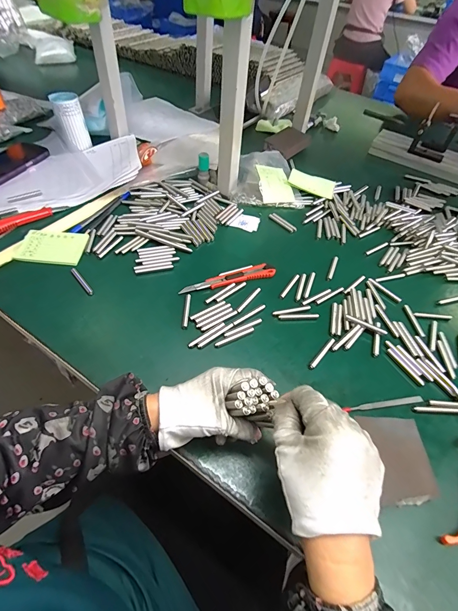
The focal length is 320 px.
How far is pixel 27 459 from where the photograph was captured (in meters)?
0.274

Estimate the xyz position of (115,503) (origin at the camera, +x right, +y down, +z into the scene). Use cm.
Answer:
(-16.3, 28.5, 45.9)

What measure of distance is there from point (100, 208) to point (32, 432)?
436mm

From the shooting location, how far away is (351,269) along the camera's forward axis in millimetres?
535

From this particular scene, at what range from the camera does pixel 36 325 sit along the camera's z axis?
42.5 centimetres

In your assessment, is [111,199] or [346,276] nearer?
[346,276]

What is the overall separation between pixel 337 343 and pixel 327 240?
233 millimetres

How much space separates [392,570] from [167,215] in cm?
56.3

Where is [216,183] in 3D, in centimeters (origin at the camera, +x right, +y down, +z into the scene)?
(-2.6, -25.1, 65.8)

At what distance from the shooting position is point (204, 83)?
91.2 centimetres

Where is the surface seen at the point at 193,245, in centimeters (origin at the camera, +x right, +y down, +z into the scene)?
(-6.2, -10.3, 54.8)

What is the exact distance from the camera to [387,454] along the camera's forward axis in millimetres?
328

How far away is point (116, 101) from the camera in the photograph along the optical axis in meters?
0.690

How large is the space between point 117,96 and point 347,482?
79.9cm

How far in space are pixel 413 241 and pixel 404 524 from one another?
1.544ft

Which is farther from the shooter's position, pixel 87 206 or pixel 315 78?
pixel 315 78

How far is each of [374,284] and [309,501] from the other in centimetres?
39.0

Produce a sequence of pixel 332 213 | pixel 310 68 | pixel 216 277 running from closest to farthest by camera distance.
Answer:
pixel 216 277
pixel 332 213
pixel 310 68

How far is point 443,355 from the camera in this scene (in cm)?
43.7

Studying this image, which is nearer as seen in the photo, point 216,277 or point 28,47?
point 216,277

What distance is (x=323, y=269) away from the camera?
53.2 cm

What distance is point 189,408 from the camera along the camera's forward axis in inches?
12.07

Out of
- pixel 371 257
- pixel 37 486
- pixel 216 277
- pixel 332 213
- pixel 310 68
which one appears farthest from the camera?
pixel 310 68
